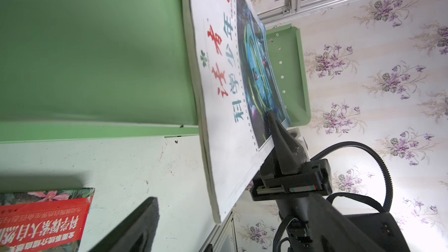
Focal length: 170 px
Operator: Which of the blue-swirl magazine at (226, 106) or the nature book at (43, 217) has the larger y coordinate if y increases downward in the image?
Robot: The nature book
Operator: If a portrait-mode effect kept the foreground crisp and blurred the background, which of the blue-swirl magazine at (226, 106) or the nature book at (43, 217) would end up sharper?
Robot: The blue-swirl magazine
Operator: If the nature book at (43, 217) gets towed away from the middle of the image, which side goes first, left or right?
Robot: Left
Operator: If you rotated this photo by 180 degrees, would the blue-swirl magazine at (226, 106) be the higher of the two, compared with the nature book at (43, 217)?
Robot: No
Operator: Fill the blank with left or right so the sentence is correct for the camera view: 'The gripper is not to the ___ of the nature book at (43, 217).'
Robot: Left
